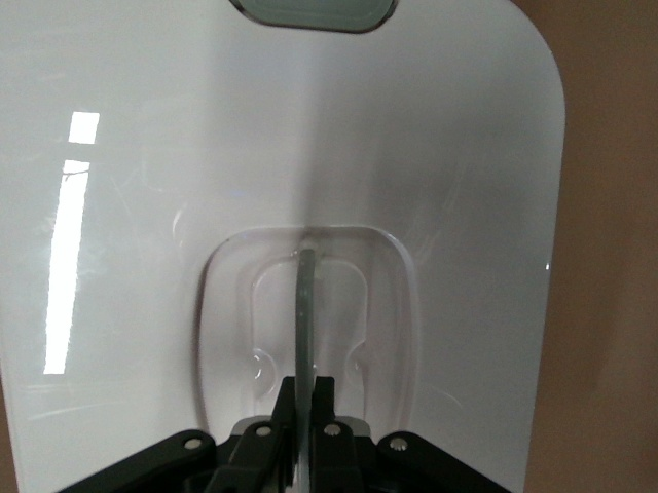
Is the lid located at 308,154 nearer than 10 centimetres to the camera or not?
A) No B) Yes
A) No
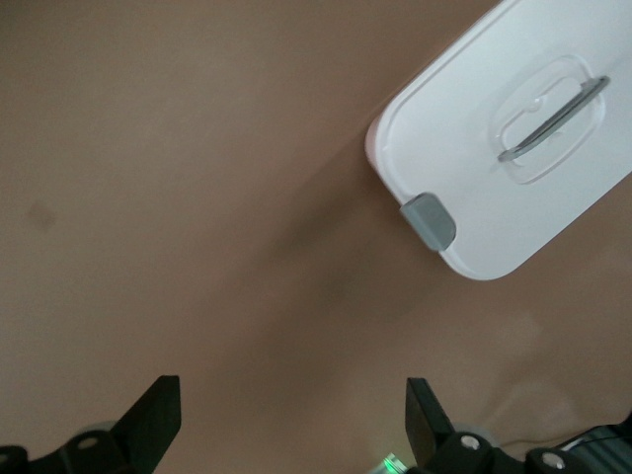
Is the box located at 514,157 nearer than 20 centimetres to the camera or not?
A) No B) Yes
A) No
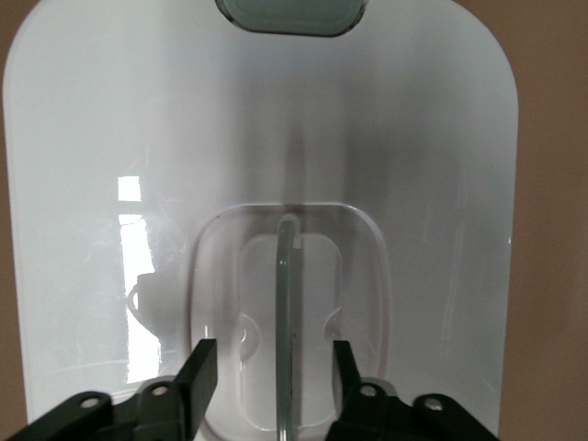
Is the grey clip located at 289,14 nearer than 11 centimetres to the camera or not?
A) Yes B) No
B) No
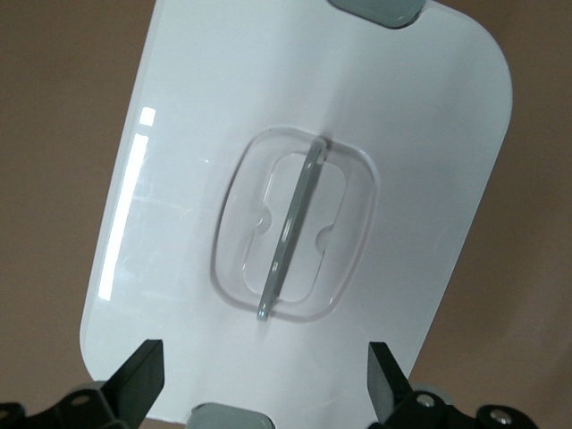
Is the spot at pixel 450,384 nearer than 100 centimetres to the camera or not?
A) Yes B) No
A) Yes
